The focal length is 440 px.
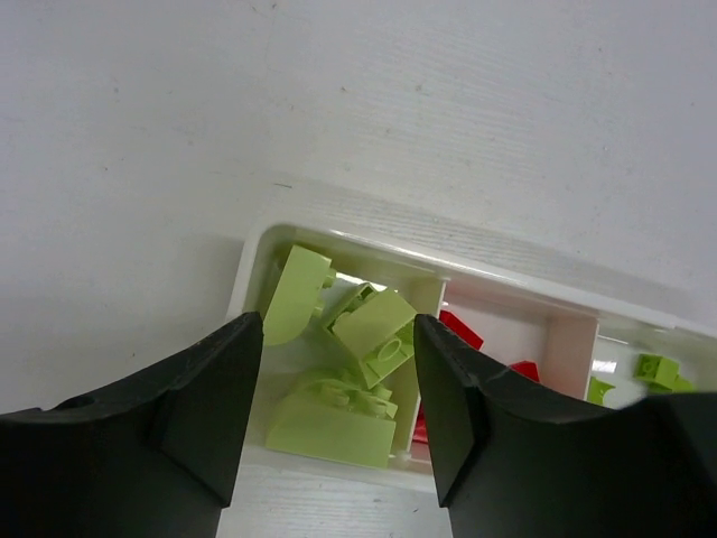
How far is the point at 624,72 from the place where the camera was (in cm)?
28.3

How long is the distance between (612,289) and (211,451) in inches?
10.17

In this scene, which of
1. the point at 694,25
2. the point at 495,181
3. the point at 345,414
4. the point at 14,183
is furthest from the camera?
the point at 694,25

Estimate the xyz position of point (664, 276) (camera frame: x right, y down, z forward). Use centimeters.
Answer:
(19.6, 0.1, 28.0)

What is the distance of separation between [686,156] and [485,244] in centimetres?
15.9

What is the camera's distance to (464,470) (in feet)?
0.295

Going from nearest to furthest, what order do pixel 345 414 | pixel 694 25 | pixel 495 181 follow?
pixel 345 414, pixel 495 181, pixel 694 25

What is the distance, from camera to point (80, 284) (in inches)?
8.38

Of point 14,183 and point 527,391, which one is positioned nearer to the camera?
point 527,391

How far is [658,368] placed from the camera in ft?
0.841

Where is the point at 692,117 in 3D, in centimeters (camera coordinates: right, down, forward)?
(22.3, -10.6, 29.2)

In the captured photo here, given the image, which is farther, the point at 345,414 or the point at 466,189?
the point at 466,189

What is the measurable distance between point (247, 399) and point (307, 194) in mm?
133

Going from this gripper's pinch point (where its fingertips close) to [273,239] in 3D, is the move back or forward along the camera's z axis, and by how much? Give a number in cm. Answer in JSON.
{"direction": "forward", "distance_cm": 3.5}

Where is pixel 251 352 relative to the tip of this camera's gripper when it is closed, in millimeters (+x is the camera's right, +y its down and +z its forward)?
(-29, 8, -12)

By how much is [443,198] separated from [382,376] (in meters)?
0.114

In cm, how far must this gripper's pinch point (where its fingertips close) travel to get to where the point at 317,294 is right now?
5.2

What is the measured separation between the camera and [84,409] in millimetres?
69

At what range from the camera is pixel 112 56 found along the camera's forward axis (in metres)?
0.222

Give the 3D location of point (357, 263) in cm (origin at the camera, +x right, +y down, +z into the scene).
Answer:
(-0.2, -0.5, 21.2)

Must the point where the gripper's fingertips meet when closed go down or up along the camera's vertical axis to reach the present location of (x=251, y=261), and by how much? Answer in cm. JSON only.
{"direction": "up", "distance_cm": 2.1}

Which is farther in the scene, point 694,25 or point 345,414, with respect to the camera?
point 694,25

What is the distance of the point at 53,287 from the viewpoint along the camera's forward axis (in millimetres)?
210

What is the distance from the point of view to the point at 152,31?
0.226 m

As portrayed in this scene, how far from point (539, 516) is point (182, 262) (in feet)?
0.667

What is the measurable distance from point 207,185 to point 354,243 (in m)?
0.096

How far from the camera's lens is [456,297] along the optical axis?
239 mm
